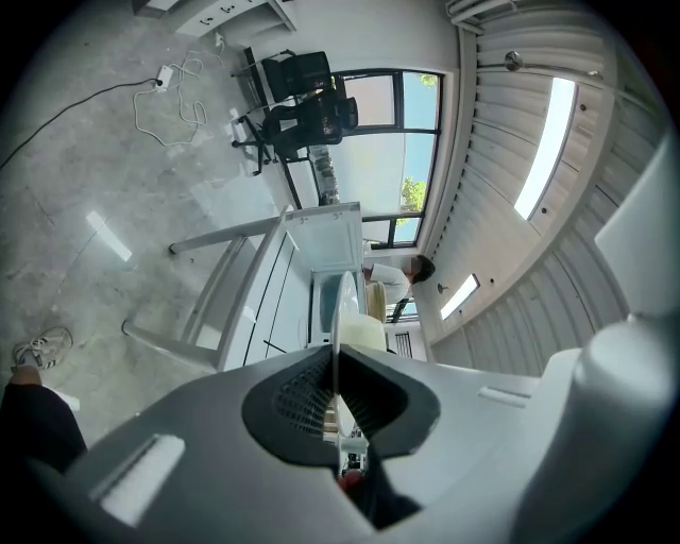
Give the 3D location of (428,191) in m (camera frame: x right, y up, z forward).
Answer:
(1.778, 1.527, 2.686)

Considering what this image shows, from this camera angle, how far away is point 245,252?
0.57m

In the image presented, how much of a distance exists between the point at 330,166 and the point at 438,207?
6.949ft

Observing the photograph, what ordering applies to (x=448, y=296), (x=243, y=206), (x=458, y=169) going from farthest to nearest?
(x=448, y=296)
(x=458, y=169)
(x=243, y=206)

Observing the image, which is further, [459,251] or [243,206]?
[459,251]

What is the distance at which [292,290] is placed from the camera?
1.771ft

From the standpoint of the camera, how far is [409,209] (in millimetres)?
3064

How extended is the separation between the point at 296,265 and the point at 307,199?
249.3cm

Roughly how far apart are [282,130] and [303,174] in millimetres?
1308

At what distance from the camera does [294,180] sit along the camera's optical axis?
2413 millimetres

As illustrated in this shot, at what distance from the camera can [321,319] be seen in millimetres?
708

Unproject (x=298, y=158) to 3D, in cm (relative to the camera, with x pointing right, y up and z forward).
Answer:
(-40.3, 115.0, 143.4)

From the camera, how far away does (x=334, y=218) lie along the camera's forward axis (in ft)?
1.49

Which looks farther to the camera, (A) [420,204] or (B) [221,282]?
(A) [420,204]

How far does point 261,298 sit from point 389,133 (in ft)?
9.60

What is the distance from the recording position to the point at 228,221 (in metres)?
1.14

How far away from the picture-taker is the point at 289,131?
42.49 inches

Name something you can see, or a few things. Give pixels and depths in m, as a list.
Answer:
- plate (336, 338): 0.103 m
